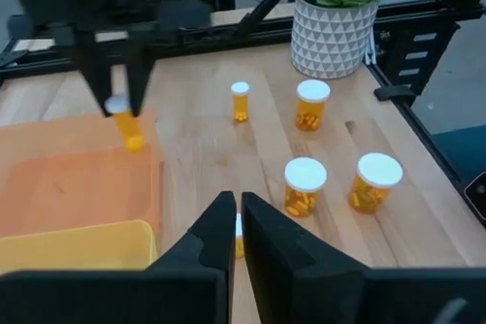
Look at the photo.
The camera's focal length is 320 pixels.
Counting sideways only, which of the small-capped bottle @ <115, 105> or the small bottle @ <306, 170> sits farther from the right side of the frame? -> the small-capped bottle
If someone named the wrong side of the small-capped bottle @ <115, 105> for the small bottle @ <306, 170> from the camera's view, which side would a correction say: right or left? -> right
